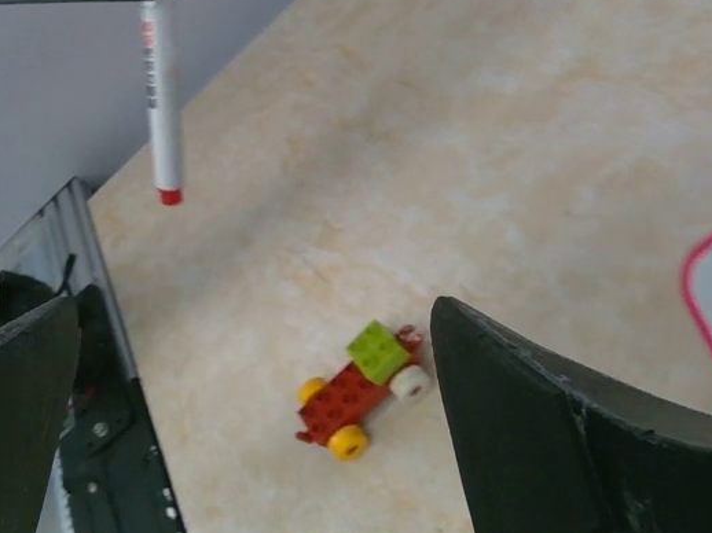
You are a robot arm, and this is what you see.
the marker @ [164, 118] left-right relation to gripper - left
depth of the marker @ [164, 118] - 0.208 m
